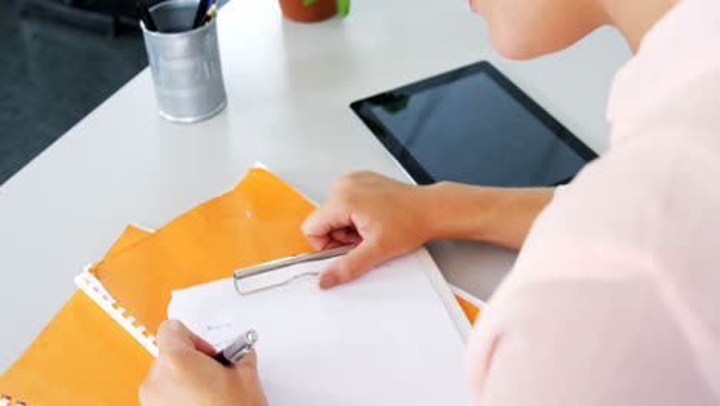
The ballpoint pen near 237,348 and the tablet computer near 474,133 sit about 43.0 centimeters from each other.
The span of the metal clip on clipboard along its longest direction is 12.2 centimeters.
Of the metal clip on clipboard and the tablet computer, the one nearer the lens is the metal clip on clipboard.
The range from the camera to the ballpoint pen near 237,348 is 85.5 centimeters.
